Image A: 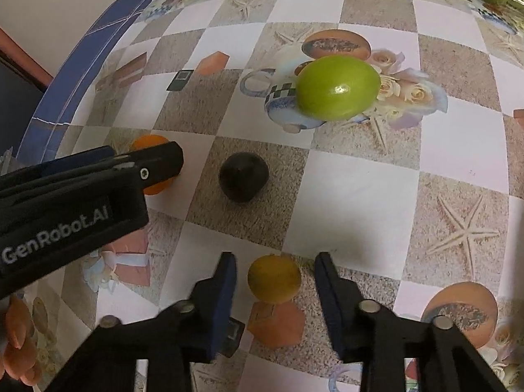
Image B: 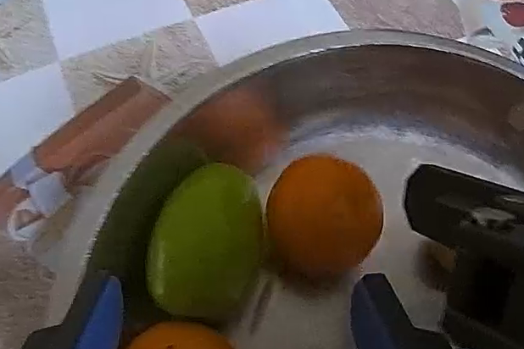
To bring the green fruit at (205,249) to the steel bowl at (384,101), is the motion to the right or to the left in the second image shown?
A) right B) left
A)
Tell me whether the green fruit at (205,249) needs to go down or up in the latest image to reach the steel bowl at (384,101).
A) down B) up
B)
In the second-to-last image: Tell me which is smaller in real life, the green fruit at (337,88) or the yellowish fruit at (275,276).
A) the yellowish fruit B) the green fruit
A)
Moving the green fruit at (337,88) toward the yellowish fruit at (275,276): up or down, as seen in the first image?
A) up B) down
B)
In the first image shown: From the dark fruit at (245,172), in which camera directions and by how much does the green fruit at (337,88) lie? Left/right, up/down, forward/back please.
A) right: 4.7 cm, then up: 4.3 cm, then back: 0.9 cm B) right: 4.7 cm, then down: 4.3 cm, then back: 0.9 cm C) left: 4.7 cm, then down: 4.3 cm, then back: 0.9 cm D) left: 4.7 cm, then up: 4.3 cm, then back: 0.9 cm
A)
